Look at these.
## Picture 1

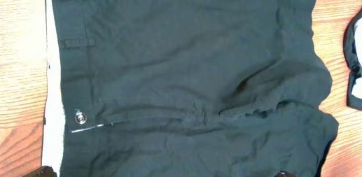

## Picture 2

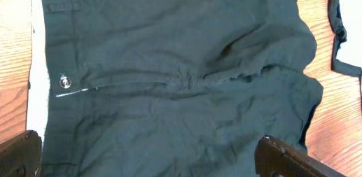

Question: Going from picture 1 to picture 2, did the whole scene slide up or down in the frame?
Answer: up

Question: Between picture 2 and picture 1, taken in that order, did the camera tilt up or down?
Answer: up

